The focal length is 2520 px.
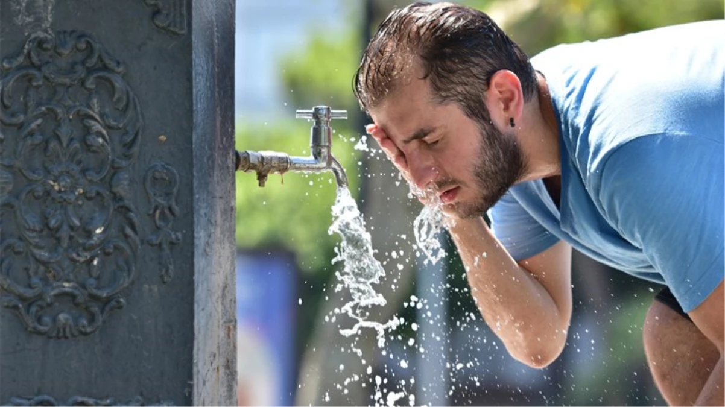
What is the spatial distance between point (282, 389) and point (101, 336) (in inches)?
427

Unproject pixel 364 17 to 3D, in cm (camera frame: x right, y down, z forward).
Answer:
(1, -116, 1564)

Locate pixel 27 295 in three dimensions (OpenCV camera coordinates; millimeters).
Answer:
(-570, 157, 4285)

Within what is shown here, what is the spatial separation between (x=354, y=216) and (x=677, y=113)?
5.21 feet

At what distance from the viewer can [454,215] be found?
18.6 feet

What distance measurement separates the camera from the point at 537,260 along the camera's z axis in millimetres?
6590

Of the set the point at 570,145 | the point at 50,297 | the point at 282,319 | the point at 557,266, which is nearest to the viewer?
the point at 50,297

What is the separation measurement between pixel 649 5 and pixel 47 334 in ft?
45.7

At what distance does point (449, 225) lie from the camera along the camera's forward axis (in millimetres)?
6160

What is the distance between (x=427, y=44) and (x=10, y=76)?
1.25 metres

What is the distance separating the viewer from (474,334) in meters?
17.4

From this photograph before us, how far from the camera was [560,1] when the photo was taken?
18219mm

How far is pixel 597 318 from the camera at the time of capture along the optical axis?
1794cm

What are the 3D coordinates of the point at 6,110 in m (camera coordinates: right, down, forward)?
(-0.61, -0.16, 4.32)

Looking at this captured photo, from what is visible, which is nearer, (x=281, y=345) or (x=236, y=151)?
(x=236, y=151)

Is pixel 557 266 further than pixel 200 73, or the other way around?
pixel 557 266

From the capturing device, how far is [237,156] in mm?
4945

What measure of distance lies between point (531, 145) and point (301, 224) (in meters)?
12.0

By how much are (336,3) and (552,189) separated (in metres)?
11.5

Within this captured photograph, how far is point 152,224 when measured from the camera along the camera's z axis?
4.41m

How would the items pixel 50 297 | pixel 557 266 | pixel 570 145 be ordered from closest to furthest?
pixel 50 297
pixel 570 145
pixel 557 266

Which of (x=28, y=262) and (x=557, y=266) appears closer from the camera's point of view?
(x=28, y=262)

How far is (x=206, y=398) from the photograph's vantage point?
4.44m
